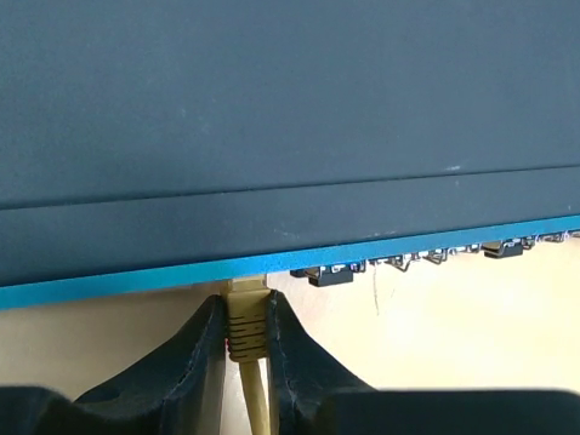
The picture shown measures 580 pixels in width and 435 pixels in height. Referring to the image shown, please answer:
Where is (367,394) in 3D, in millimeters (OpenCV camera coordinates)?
(5, 13, 34)

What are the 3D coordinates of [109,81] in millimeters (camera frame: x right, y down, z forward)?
(-38, -28, 100)

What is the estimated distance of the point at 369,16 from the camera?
0.413ft

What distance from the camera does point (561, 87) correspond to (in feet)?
0.52

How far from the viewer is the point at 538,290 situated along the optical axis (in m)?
0.22

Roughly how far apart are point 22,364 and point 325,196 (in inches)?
3.89

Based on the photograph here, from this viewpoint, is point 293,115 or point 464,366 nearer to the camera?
point 293,115

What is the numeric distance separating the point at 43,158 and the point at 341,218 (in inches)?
2.83

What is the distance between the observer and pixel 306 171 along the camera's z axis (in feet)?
0.40

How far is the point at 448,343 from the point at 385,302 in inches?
1.50

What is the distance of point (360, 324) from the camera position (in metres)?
0.18

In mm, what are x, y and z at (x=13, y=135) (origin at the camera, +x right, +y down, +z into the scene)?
(-54, -16, 92)

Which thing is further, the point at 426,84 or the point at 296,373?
the point at 426,84

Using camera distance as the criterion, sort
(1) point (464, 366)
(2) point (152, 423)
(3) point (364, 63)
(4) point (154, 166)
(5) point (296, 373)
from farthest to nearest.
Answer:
(1) point (464, 366) > (3) point (364, 63) > (4) point (154, 166) > (5) point (296, 373) > (2) point (152, 423)

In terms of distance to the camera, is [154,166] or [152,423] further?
[154,166]

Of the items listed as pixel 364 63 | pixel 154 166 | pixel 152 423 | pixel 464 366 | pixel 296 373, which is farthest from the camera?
pixel 464 366

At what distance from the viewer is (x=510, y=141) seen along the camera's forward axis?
149 mm

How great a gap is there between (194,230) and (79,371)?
0.218 feet

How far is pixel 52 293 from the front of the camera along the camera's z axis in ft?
0.31

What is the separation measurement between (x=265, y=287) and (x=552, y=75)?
4.37 inches

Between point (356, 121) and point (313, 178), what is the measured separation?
19 millimetres

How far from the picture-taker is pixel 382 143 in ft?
0.43

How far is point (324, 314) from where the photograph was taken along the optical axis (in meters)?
0.17
